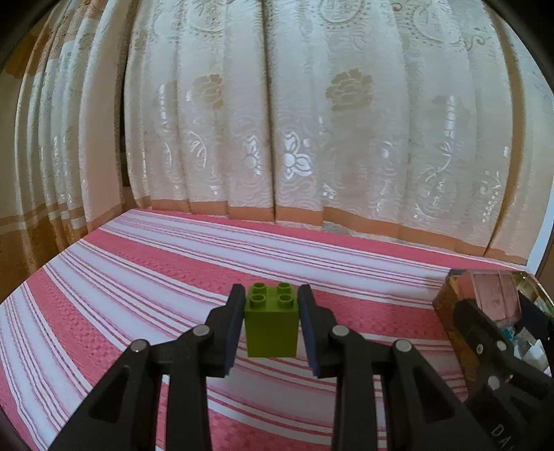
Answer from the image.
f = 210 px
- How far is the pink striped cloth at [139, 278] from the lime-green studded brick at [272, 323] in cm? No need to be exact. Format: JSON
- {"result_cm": 23}
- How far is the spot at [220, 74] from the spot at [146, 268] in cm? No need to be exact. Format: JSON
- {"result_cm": 36}
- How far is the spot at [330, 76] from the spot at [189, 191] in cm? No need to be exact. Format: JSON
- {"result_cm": 37}
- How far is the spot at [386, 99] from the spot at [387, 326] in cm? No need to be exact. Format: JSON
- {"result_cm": 32}
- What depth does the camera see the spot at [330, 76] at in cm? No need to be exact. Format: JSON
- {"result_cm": 29}
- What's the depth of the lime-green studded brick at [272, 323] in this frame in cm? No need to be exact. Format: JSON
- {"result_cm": 11}
